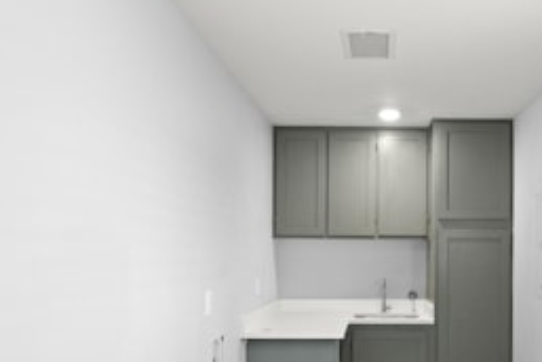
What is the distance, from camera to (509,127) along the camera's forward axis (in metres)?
4.62

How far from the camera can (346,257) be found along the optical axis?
5.31 m

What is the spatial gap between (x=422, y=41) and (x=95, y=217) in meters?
1.79

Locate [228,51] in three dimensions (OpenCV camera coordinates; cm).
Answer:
(-18, -64, 340)

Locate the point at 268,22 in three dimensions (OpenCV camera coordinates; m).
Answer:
(0.02, -0.69, 2.94)

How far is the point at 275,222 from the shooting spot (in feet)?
16.8

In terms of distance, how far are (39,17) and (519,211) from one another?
354 centimetres

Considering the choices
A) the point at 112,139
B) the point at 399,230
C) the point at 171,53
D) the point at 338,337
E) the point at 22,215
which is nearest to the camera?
the point at 22,215

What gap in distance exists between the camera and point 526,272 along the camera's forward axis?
4.07 m

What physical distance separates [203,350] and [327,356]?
3.54 feet

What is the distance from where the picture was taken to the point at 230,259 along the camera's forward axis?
3774 mm

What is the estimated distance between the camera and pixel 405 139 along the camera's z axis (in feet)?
16.5

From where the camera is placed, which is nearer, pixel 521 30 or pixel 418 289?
pixel 521 30

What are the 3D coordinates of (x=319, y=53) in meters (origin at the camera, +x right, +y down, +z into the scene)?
(0.27, -0.64, 3.32)

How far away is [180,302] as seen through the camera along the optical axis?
2.79 metres

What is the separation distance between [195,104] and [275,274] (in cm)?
248

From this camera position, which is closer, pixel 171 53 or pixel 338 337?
pixel 171 53

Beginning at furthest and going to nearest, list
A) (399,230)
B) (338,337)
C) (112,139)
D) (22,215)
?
(399,230), (338,337), (112,139), (22,215)

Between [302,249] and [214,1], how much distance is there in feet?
9.77

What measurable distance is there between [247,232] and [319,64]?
1.32 meters

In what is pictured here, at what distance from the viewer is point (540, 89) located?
12.4ft

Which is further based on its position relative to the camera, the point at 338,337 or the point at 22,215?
the point at 338,337

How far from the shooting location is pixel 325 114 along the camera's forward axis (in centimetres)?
469
